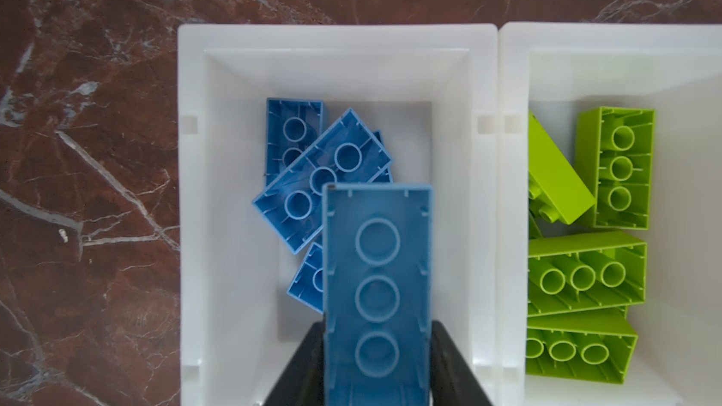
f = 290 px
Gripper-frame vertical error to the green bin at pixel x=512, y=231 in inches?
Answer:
up 0.8 inches
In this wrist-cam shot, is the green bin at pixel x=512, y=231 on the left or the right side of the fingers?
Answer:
right
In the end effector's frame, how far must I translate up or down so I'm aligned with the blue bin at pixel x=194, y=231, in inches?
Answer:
up 0.8 inches
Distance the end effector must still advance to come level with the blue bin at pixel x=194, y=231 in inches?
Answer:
around 1.1 inches
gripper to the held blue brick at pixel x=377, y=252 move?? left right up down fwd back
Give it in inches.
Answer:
right 0.0 inches, up 1.2 inches, forward 0.2 inches
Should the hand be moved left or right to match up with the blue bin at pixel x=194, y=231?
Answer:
left
